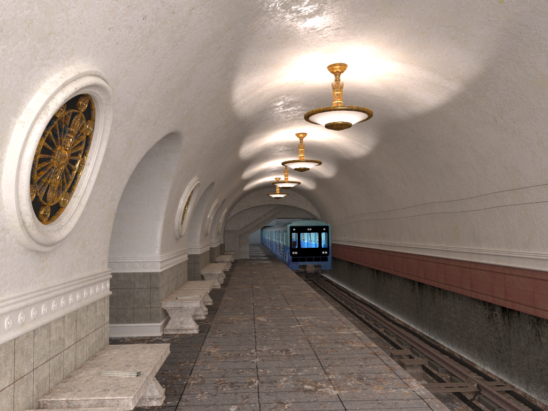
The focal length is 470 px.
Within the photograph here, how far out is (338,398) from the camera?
14.6 ft

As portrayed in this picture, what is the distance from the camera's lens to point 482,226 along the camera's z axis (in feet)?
27.6

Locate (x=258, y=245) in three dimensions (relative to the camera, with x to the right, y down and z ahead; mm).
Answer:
(-1732, 4589, 53902)

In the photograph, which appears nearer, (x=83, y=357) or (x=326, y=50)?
(x=83, y=357)

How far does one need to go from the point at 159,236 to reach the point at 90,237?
10.9 feet

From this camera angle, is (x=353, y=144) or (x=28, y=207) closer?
(x=28, y=207)

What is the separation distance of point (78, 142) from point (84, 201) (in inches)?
19.1

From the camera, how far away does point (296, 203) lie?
86.0 ft

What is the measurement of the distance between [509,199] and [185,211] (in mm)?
5775

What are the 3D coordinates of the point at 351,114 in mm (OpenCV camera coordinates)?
(1094, -1274, 6667)

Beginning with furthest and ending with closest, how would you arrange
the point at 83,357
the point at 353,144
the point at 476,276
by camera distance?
the point at 353,144
the point at 476,276
the point at 83,357

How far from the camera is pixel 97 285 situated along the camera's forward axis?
170 inches

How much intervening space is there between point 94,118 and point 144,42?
68 cm

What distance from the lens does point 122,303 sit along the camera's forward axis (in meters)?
7.30

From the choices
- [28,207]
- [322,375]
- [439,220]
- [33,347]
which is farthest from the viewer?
[439,220]

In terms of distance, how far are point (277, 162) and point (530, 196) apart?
10.5 metres

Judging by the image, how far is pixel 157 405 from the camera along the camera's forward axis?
4.33 metres

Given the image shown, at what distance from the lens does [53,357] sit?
3347 mm

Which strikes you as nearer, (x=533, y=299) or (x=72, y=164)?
(x=72, y=164)

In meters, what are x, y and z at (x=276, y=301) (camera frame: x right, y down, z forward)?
(0.05, 2.17, 10.74)

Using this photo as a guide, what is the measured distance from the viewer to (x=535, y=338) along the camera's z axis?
23.4ft

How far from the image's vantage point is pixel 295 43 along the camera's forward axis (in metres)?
5.85

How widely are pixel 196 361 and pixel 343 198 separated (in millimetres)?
13249
